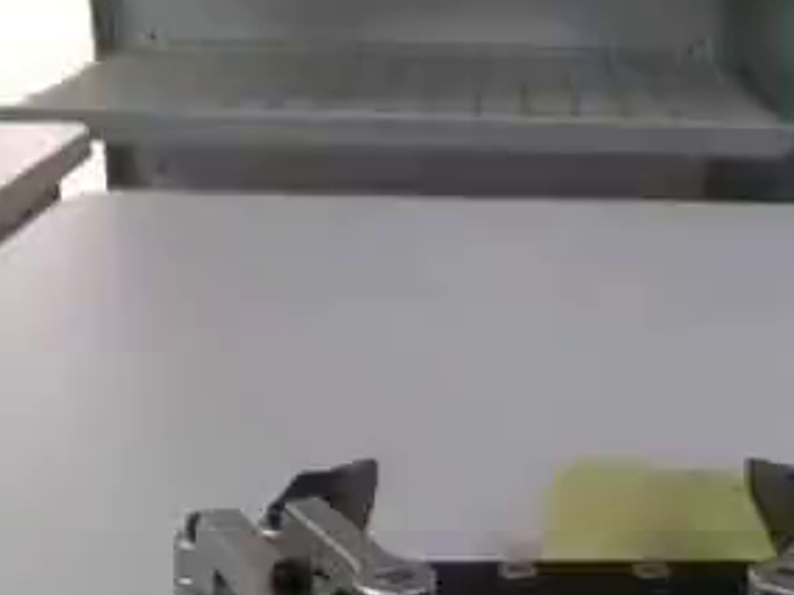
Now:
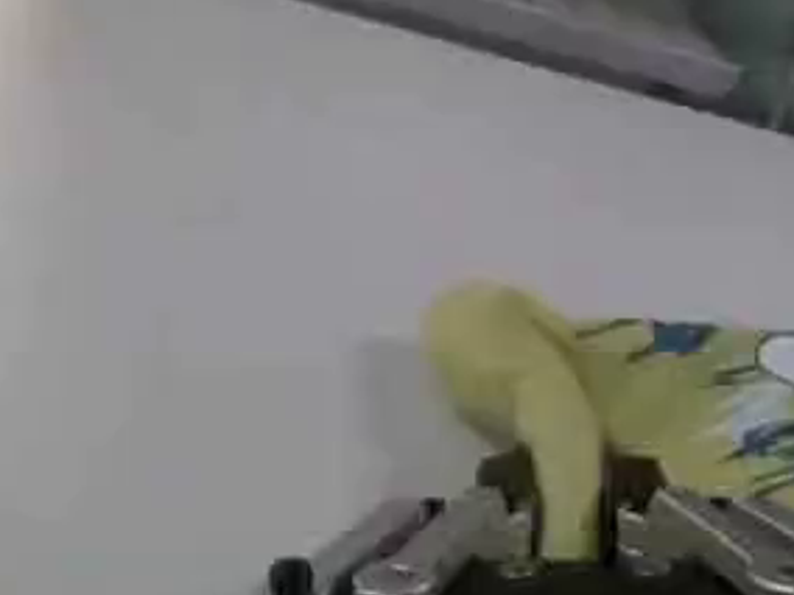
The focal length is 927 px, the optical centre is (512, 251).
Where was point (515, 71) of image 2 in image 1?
[578, 213]
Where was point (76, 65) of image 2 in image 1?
[181, 332]
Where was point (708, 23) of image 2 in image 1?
[755, 86]
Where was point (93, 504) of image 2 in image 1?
out of view
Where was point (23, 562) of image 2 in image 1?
out of view
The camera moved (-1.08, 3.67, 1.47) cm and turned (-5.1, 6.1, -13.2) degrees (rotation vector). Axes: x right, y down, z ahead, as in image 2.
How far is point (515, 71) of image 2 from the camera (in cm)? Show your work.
Same point in image 1: (578, 213)
Lens distortion: small
Corrected for the turn = (578, 213) rotated by (5.1, -6.1, 13.2) degrees = (497, 136)
Shift in y = 136 - 71 = 65 px
Pixels from centre = 136 - 251 = -115 px
Depth = (focal length × move down - pixels from centre × move ahead) / shift = (927 × 3.67 - (-115) × 1.47) / 65 = (3402.09 - (-169.05)) / 65 = 3571.14 / 65 = 54.9 cm
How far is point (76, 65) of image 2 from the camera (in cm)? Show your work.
Same point in image 1: (181, 332)
Lens distortion: small
Corrected for the turn = (181, 332) rotated by (5.1, -6.1, 13.2) degrees = (65, 159)
Shift in y = 159 - 65 = 94 px
Pixels from centre = 159 - 251 = -92 px
Depth = (focal length × move down - pixels from centre × move ahead) / shift = (927 × 3.67 - (-92) × 1.47) / 94 = (3402.09 - (-135.24)) / 94 = 3537.33 / 94 = 37.6 cm
